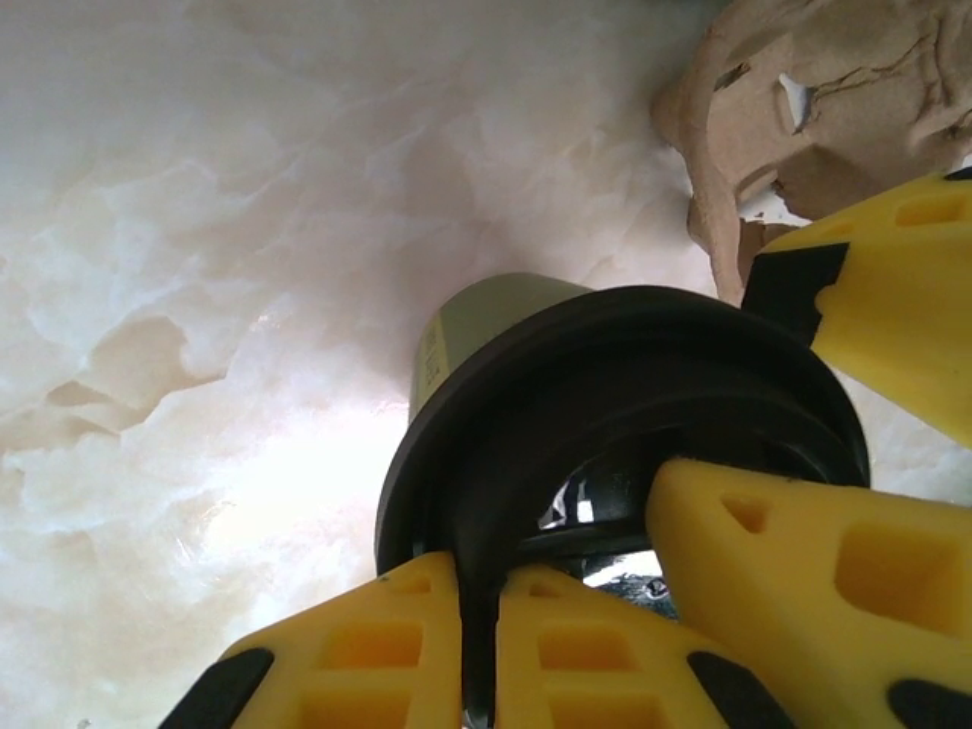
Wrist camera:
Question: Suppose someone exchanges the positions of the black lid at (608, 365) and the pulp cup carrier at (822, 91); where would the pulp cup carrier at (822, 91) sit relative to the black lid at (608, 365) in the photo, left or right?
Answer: left

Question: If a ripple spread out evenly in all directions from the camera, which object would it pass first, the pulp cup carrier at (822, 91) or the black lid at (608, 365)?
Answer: the black lid

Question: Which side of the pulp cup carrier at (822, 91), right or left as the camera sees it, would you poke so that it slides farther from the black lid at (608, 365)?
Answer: left

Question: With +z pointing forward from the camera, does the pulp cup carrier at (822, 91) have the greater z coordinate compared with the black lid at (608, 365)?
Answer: yes

